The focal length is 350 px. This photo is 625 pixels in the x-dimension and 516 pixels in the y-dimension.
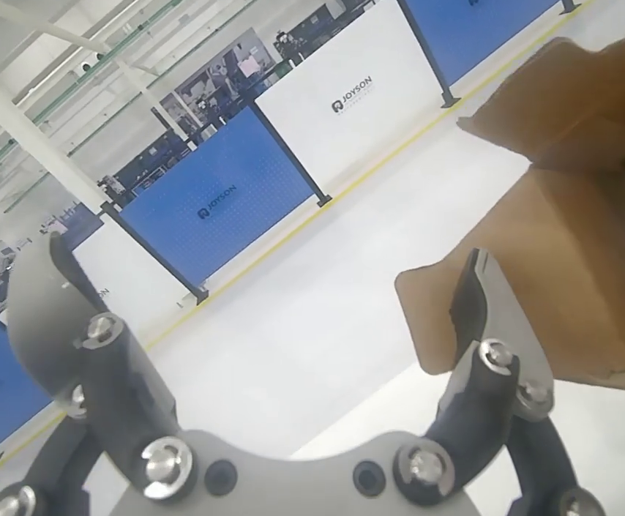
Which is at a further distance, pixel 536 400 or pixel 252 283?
pixel 252 283

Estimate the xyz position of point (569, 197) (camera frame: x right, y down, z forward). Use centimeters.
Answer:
(9.0, -2.1, 12.1)

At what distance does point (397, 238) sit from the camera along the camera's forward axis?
2.240 meters

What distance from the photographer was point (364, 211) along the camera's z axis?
9.020 feet

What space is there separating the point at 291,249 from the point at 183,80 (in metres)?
3.353

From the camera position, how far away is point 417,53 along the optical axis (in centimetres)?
292.1

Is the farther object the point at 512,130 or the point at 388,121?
the point at 388,121

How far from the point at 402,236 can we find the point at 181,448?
7.369ft

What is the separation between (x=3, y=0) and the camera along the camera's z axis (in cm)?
323.7

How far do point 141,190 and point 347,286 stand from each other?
6.330 feet

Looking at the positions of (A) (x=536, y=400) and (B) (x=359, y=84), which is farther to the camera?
(B) (x=359, y=84)

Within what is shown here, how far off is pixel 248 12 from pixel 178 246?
3716 millimetres

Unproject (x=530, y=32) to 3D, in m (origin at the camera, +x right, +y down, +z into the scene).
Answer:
(1.989, -2.038, 3.010)

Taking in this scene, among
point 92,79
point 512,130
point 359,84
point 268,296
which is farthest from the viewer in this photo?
point 92,79

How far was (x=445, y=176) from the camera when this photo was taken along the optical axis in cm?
242.8

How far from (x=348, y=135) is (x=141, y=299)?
244.5cm

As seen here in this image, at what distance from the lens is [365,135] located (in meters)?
3.171

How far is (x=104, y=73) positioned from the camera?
4.297 meters

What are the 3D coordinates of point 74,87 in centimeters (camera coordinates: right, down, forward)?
(-310.8, -221.2, 421.4)

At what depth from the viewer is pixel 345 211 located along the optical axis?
9.682ft

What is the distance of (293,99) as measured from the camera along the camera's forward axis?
2.872 meters

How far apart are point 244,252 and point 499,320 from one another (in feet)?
11.030

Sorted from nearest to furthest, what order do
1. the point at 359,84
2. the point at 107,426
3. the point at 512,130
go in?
the point at 107,426, the point at 512,130, the point at 359,84
